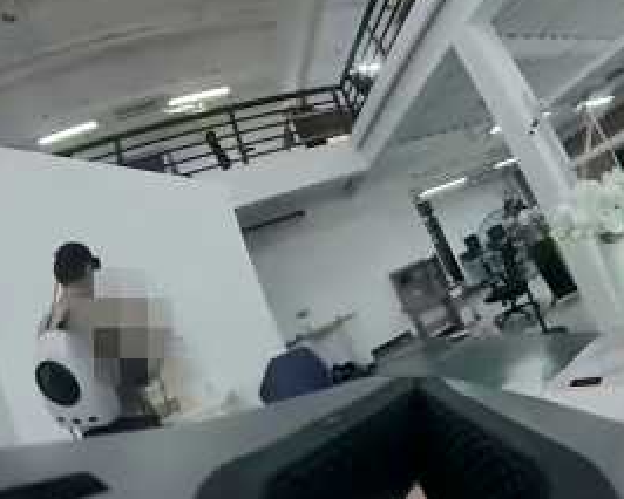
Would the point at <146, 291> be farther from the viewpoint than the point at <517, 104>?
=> yes
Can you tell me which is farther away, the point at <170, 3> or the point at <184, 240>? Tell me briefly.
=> The point at <170, 3> lies farther out.
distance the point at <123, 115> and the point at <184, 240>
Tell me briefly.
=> 6.11 metres
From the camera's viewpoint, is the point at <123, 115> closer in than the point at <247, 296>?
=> no
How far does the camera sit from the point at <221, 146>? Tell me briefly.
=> Approximately 5.15 metres.
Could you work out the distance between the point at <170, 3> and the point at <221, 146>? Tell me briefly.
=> I'd say 2.76 metres.
